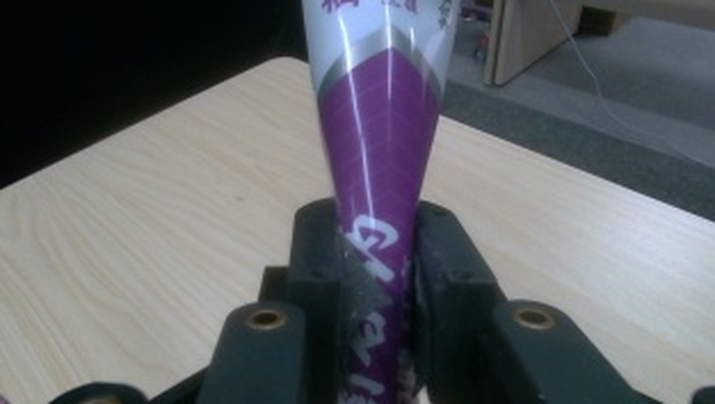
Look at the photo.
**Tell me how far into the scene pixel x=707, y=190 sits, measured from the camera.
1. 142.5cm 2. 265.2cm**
1.

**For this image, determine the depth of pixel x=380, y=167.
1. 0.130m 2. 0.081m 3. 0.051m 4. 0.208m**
2.

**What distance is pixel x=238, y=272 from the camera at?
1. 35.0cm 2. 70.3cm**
1.

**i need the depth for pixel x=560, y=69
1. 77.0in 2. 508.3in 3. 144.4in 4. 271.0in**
1.

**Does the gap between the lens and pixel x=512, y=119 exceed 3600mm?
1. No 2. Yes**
1.

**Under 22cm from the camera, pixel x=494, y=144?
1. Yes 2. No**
2.

